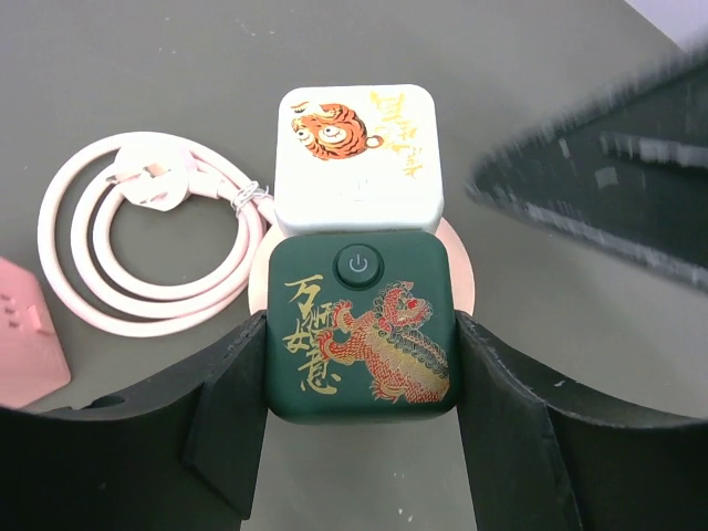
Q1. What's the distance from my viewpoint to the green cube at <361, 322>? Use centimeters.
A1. Around 13 cm.

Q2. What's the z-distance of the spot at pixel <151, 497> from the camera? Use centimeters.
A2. 7 cm or so.

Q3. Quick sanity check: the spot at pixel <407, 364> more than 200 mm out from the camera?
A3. No.

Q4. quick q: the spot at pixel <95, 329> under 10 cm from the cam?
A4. No.

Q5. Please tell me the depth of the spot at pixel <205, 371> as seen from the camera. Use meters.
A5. About 0.09 m.

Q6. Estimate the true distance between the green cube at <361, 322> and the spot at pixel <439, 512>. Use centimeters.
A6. 12 cm

